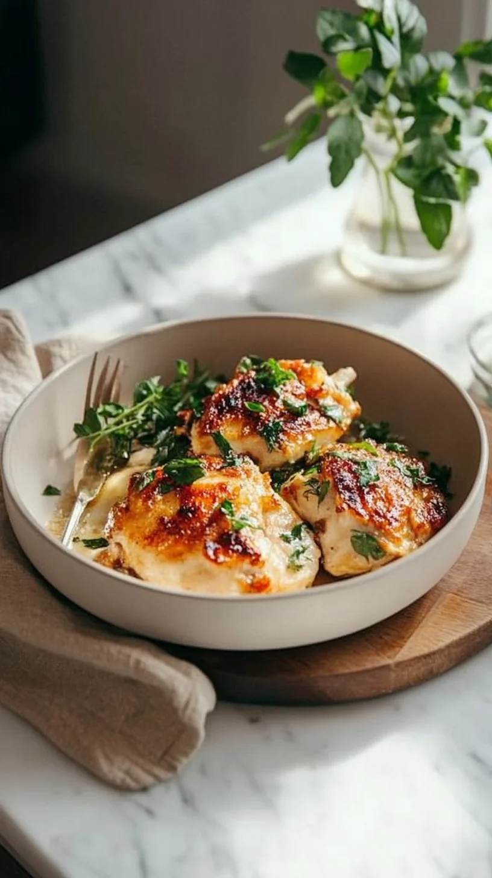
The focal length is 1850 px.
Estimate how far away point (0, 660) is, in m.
0.888
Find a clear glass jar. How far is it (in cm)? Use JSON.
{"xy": [396, 231], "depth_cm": 118.7}
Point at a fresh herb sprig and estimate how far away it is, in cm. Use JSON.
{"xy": [149, 416], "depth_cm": 100.7}
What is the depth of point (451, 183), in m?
1.106
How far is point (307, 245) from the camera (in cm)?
126.9
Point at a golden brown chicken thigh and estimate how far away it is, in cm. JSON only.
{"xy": [211, 530], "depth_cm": 87.3}
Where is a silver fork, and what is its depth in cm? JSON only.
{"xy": [97, 452], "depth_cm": 100.0}
